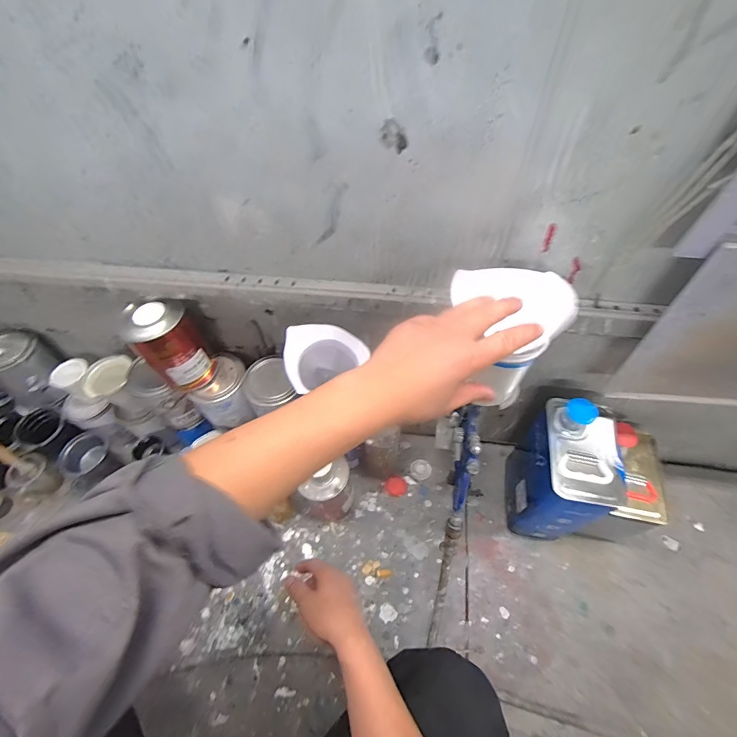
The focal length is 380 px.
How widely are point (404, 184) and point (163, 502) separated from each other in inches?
14.94

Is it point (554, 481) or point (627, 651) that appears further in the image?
point (627, 651)

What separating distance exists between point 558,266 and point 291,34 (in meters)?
0.38

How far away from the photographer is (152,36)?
34.9cm

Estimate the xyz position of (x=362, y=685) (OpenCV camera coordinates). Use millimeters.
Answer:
(-7, 322, 386)

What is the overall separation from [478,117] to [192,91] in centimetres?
28.2

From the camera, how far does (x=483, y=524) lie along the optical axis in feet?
2.59

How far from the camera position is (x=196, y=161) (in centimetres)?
43.8

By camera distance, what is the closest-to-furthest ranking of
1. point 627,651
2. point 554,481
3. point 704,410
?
point 554,481 → point 627,651 → point 704,410

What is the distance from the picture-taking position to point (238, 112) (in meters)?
0.39

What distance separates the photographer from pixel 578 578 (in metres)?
0.71

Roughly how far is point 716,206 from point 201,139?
20.39 inches

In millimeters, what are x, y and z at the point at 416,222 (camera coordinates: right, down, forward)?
(58, -177, 461)

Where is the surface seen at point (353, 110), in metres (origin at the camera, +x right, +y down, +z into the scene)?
(-0.015, -0.249, 0.367)

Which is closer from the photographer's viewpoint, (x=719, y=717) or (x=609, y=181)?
(x=609, y=181)

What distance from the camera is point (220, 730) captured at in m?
0.62

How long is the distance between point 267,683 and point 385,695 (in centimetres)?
40.3

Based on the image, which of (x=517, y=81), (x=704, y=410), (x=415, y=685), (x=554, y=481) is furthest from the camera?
(x=704, y=410)

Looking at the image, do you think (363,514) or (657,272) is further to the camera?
(363,514)

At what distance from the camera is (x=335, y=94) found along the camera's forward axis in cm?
35.8

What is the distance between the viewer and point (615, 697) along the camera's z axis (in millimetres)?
628

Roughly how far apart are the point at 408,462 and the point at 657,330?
535mm

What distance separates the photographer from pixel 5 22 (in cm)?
35.3
